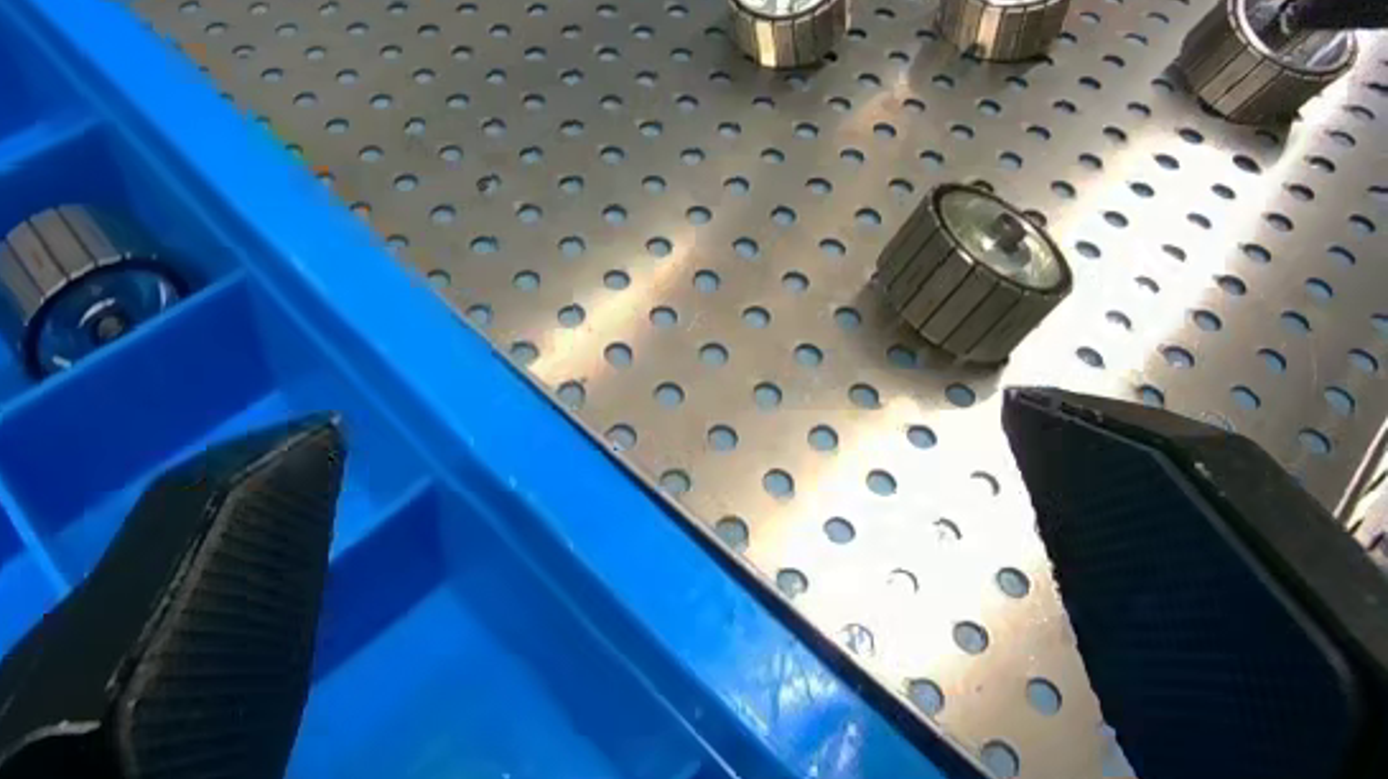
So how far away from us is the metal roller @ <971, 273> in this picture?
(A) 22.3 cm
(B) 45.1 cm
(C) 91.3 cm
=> (A)
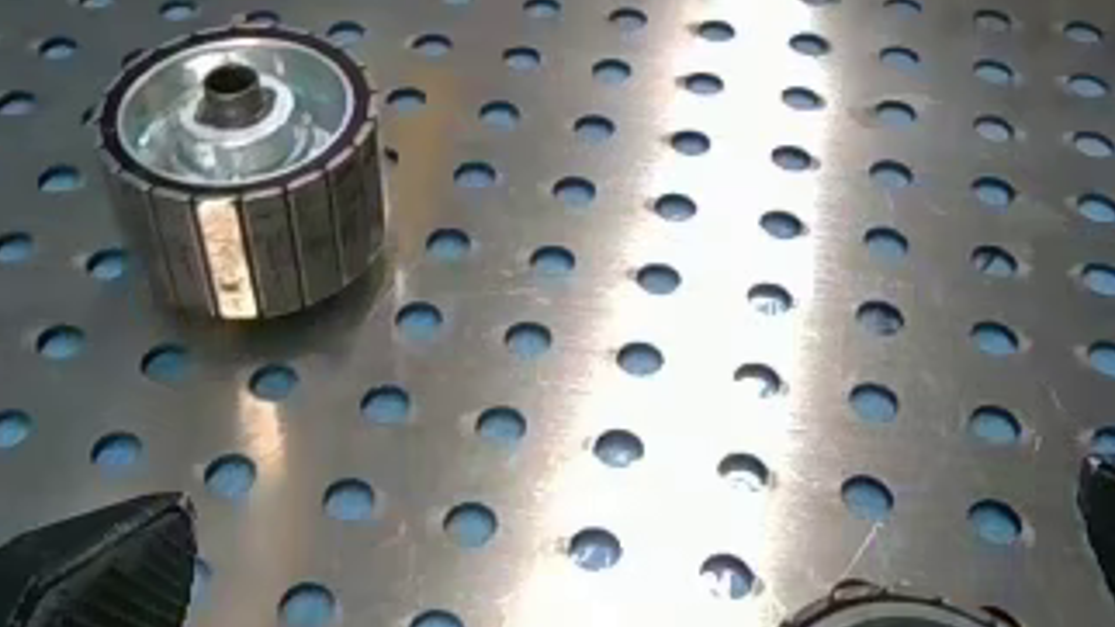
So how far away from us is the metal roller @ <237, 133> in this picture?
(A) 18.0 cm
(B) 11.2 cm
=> (A)
